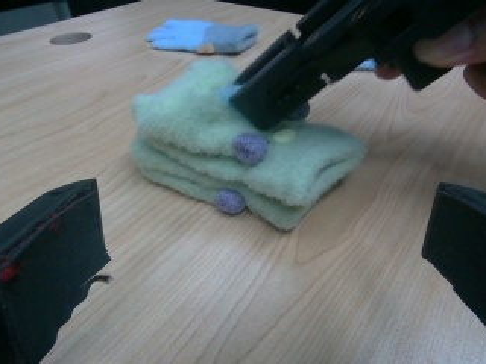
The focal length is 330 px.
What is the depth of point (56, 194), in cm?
7.9
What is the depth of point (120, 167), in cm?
20.6
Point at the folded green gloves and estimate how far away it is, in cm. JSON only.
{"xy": [245, 155], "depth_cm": 15.2}
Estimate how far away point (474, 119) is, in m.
0.245
